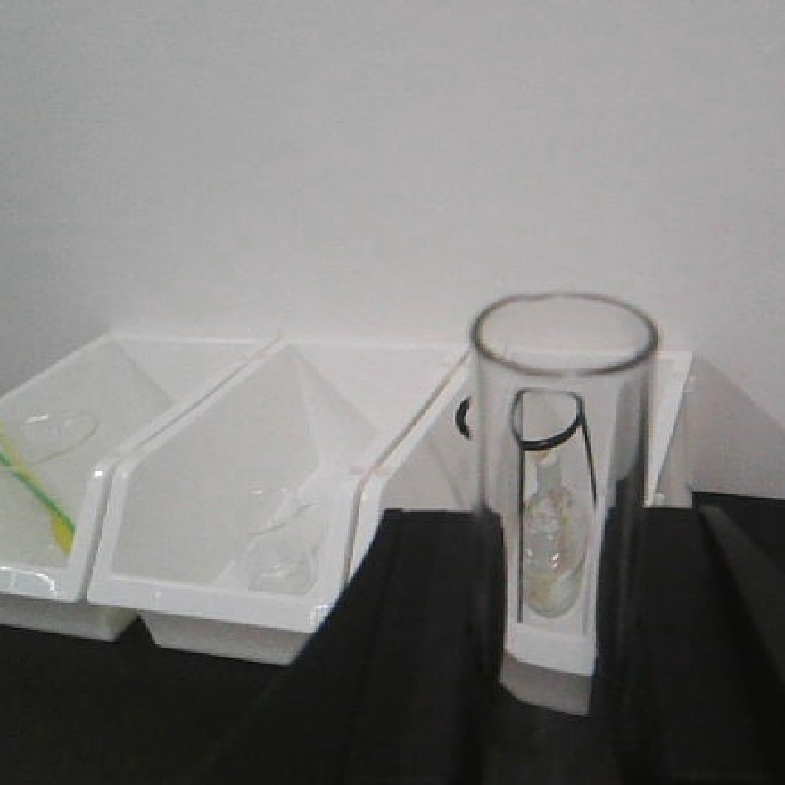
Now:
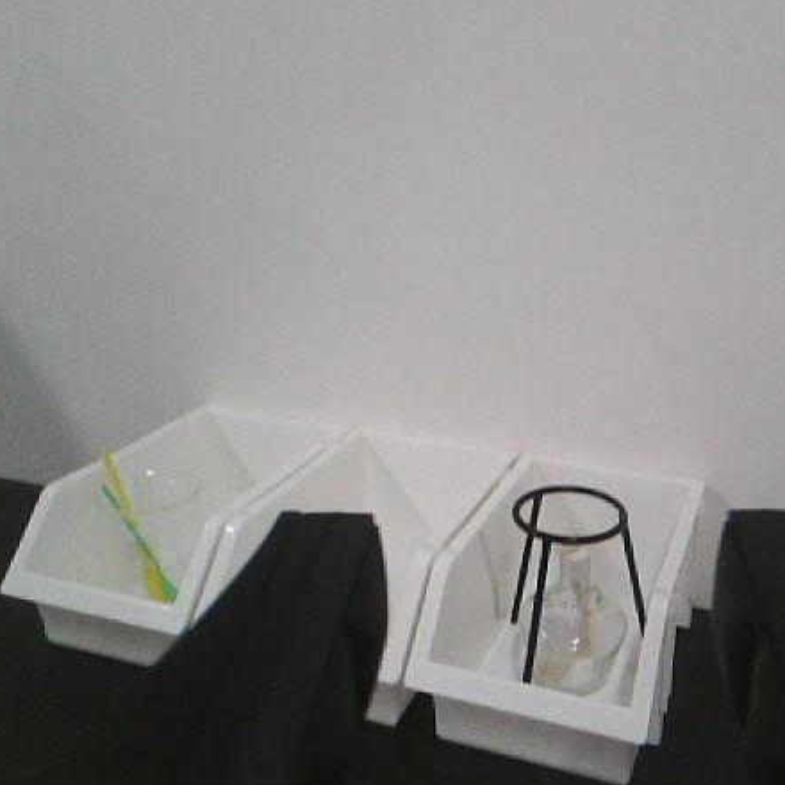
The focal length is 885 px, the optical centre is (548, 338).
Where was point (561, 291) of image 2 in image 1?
[492, 142]
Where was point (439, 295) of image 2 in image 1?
[349, 166]
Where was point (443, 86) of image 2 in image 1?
out of view
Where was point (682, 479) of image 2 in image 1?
[665, 351]
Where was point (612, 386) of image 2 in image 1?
[570, 251]
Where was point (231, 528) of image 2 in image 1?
[123, 473]
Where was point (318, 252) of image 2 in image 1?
[197, 131]
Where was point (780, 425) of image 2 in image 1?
[775, 273]
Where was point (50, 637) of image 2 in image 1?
out of view
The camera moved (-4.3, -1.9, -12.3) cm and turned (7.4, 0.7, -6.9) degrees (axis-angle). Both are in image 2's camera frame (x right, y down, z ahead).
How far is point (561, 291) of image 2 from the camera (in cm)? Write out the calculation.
Same point in image 1: (492, 142)
Lens distortion: small
Corrected for the turn = (492, 142) rotated by (-7.4, -0.7, 6.9) degrees = (499, 253)
Parallax in x = 499 - 561 = -62 px
Pixels from centre = 499 - 548 = -49 px
Depth = (focal length * move right - pixels from centre * move ahead) / parallax = (885 * (-4.3) - (-49) * (-12.3)) / (-62) = (-3805.5 - 602.7) / (-62) = -4408.2 / (-62) = 71.1 cm
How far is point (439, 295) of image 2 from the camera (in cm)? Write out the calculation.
Same point in image 1: (349, 166)
Lens distortion: small
Corrected for the turn = (349, 166) rotated by (-7.4, -0.7, 6.9) degrees = (356, 259)
Parallax in x = 356 - 439 = -83 px
Pixels from centre = 356 - 548 = -192 px
Depth = (focal length * move right - pixels from centre * move ahead) / parallax = (885 * (-4.3) - (-192) * (-12.3)) / (-83) = (-3805.5 - 2361.6) / (-83) = -6167.1 / (-83) = 74.3 cm
